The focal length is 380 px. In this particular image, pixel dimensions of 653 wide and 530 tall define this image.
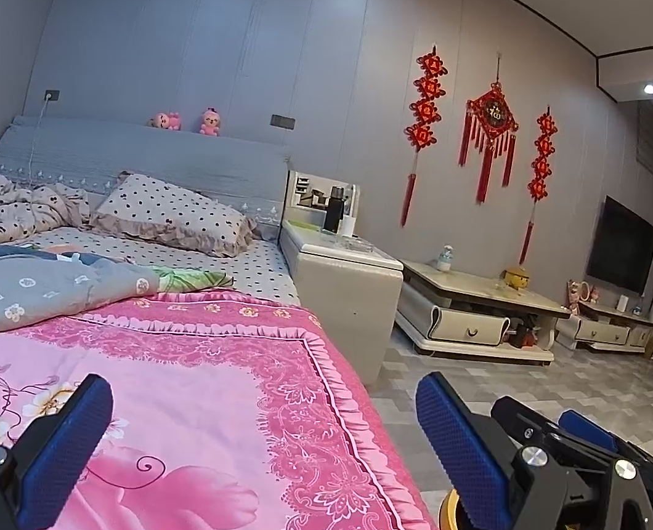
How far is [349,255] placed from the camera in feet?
5.024

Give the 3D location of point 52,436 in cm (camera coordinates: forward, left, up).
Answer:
(6.5, 6.3, -4.1)

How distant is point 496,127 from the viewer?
275.1cm

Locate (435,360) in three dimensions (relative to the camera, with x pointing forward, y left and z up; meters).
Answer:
(2.242, -0.688, -0.583)

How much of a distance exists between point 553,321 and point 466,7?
102.39 inches

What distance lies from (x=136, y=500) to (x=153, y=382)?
0.254m

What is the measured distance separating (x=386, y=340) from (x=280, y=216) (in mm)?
994

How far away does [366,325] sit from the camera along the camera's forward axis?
5.126ft

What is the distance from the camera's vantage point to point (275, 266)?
1588 millimetres

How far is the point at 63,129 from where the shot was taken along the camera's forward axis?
1.925m

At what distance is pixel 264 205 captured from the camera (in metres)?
2.154

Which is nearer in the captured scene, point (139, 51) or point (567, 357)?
point (139, 51)

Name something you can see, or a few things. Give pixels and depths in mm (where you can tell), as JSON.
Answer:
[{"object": "pink quilt", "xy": [166, 422], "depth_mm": 450}, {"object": "bed", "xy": [140, 250]}]

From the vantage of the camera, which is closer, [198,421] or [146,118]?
[198,421]

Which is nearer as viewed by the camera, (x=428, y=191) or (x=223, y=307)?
(x=223, y=307)

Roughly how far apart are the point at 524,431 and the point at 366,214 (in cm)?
255.1

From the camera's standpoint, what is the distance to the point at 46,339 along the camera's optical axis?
1.788ft

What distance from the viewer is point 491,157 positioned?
279.9 centimetres
